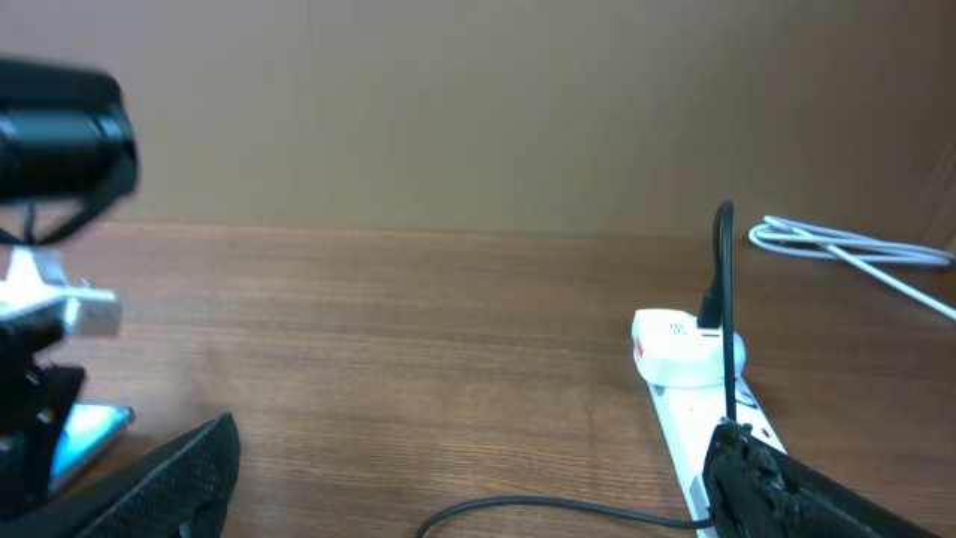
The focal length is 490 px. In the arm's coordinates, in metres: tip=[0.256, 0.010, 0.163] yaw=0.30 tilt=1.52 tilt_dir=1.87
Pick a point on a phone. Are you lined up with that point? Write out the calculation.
Phone: pixel (97, 423)
Where the gripper would land, going straight down: below the picture
Gap right in the picture ≈ -0.249 m
Gap up in the picture ≈ 0.163 m
Picture right, in the arm's axes = (cos(yaw), sin(yaw)) = (cos(0.30), sin(0.30)) = (0.955, 0.296)
Picture up, in the arm's axes = (-sin(yaw), cos(yaw)) = (-0.296, 0.955)
Move = gap right × picture right + gap up × picture up = -0.249 × (0.955, 0.296) + 0.163 × (-0.296, 0.955) = (-0.286, 0.082) m
New position = tip + move = (0.256, 0.010) + (-0.286, 0.082) = (-0.030, 0.092) m
Distance to move = √((-0.286)² + 0.082²) = 0.298 m
Lined up (within 0.02 m)? 0.298 ≥ 0.02, so no
